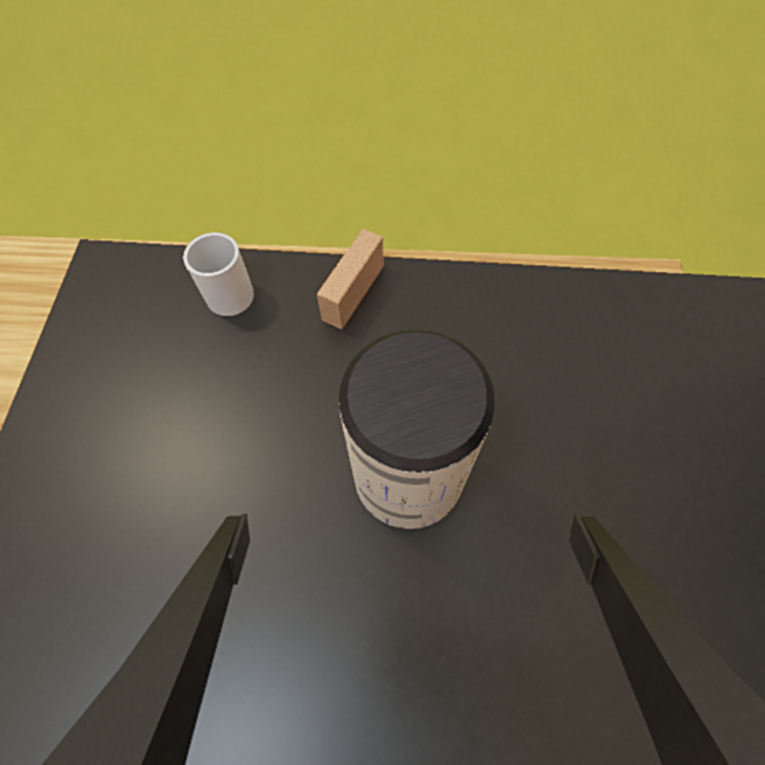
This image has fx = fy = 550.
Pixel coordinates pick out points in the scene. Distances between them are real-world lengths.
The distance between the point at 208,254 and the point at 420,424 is 9.1 inches.
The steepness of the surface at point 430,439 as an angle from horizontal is 0 deg.
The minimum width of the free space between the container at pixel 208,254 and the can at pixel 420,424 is 5.3 inches.
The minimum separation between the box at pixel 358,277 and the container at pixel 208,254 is 2.1 inches.
